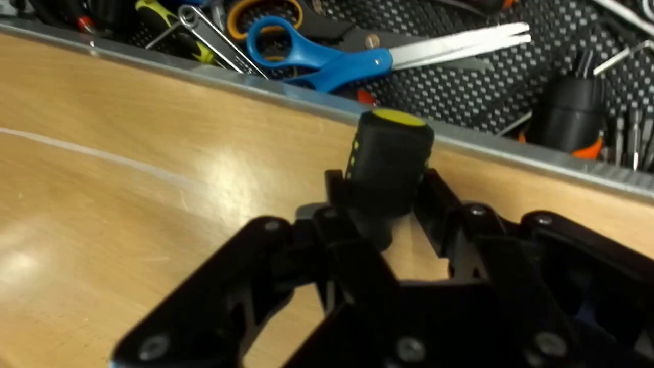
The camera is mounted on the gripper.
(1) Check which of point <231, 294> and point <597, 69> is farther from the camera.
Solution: point <597, 69>
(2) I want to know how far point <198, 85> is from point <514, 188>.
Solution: 158 mm
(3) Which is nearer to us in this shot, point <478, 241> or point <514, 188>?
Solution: point <478, 241>
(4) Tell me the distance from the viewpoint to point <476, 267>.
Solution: 98 mm
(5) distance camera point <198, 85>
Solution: 192 mm
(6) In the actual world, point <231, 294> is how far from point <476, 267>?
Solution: 63 mm
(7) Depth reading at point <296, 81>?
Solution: 275 mm
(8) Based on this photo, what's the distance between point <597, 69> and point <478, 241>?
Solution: 207 mm
